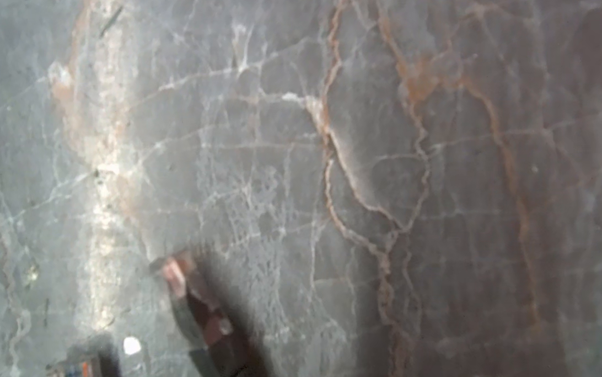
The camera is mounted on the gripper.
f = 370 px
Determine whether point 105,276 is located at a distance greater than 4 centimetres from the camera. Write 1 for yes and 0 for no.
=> 1
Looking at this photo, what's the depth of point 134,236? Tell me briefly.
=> About 9.2 centimetres from the camera.
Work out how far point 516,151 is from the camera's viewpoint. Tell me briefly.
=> Somewhere near 10.6 centimetres.
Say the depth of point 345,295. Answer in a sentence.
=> The camera is 9.9 centimetres from point 345,295.
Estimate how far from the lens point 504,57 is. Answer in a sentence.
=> That's 10.6 centimetres.
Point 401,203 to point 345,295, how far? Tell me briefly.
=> Roughly 2.7 centimetres.
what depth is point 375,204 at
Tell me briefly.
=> Roughly 10.1 centimetres.
